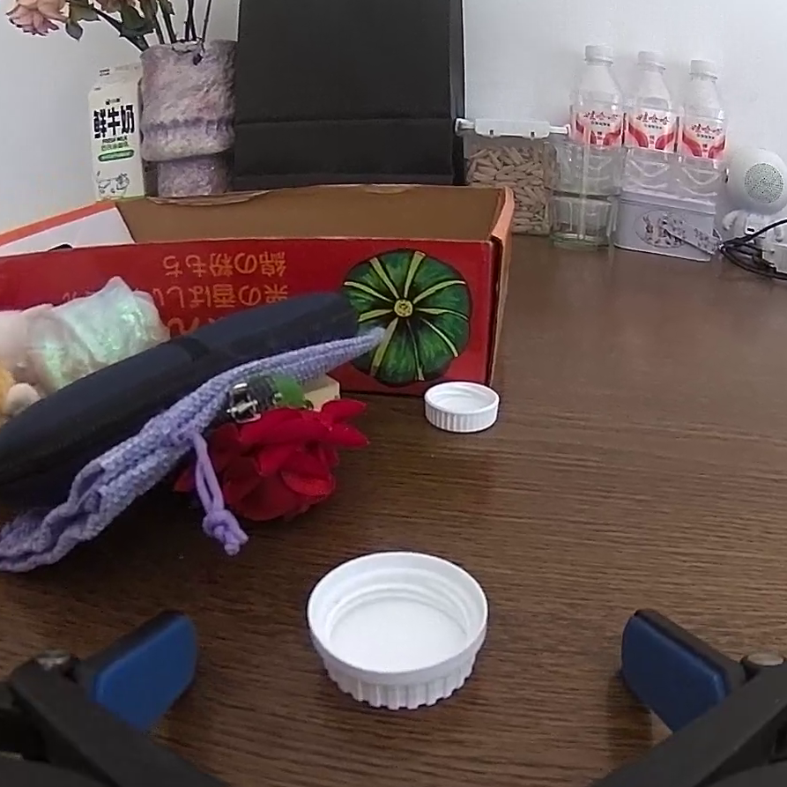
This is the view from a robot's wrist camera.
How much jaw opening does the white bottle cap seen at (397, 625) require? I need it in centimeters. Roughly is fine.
4 cm

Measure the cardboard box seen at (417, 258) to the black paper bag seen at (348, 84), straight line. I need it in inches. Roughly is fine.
20 in

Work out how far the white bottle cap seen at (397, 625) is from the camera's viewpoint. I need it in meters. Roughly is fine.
0.15 m

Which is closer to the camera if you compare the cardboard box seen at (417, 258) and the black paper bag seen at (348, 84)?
The cardboard box

